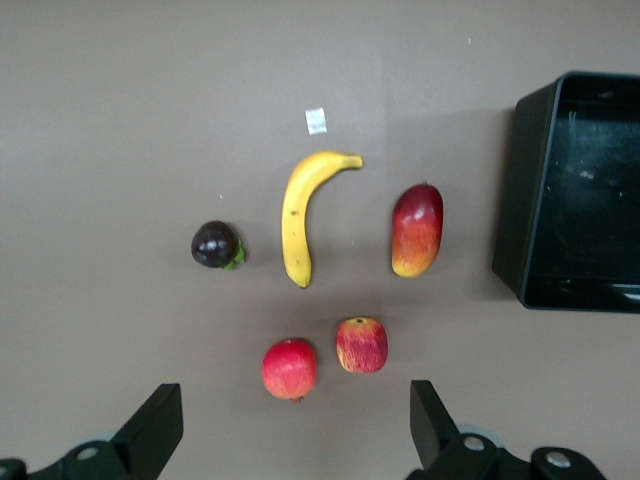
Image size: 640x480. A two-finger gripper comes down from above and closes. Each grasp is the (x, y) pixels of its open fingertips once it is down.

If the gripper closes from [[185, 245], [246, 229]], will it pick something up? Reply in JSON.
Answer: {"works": true}

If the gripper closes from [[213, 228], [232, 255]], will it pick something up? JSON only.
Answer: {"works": false, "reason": "too_narrow"}

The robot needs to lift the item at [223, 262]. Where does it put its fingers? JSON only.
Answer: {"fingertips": [[198, 218], [236, 271]]}

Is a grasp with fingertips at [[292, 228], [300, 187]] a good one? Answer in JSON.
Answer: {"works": false, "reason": "too_narrow"}

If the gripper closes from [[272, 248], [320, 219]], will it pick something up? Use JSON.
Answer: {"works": true}

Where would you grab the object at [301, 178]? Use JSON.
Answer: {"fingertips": [[276, 199], [315, 217]]}

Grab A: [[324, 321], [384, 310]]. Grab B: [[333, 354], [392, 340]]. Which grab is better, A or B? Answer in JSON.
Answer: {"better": "B", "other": "slips"}

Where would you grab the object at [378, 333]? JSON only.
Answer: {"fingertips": [[328, 343], [395, 340]]}

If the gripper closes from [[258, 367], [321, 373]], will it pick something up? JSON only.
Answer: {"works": true}

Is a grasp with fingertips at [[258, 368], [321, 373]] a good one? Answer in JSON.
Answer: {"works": true}

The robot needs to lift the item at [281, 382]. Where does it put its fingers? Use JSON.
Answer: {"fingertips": [[257, 361], [321, 376]]}

